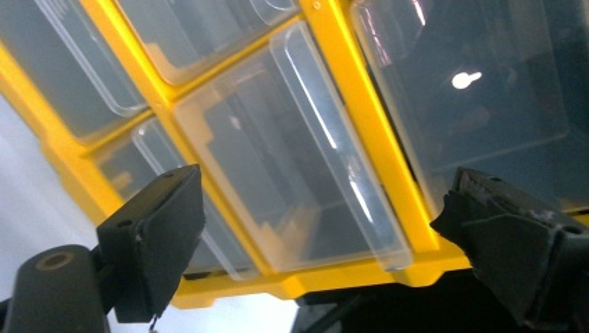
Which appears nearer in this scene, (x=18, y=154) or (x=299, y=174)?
(x=299, y=174)

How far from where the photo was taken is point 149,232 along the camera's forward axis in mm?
66

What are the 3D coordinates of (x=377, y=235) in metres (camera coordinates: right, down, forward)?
(0.038, 0.032, 0.139)

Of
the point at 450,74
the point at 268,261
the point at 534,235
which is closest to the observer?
the point at 534,235

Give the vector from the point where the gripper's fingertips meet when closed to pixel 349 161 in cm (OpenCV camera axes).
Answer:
(1.5, -0.8, 1.6)

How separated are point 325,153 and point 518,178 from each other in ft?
0.25

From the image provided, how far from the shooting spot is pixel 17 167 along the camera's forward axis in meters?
0.19

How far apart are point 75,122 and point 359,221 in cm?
18.5

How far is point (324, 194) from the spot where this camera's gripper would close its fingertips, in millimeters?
40

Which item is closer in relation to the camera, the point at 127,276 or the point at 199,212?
the point at 127,276

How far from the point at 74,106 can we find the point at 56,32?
42mm

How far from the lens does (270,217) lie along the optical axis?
17.1cm

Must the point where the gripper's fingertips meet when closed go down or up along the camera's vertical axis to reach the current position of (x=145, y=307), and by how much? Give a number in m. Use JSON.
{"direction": "down", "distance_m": 0.025}

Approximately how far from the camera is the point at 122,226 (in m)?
0.06

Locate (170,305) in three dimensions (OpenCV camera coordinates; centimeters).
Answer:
(-10.4, 11.7, 25.1)

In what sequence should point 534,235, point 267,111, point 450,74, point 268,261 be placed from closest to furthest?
point 534,235, point 450,74, point 267,111, point 268,261

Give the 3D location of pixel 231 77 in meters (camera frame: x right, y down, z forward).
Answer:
(-0.029, -0.041, 0.140)

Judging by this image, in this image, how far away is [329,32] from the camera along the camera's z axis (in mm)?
114

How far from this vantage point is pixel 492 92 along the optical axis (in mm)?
120

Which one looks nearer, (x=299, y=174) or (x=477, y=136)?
(x=477, y=136)

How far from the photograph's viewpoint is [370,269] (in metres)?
0.16

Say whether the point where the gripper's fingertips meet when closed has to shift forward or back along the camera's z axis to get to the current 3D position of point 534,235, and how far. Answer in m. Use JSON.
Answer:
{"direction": "back", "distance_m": 0.049}

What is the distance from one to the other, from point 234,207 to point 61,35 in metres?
0.12

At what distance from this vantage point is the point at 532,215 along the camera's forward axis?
0.213ft

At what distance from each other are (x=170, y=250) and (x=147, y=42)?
4.61 inches

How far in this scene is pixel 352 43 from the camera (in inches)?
4.58
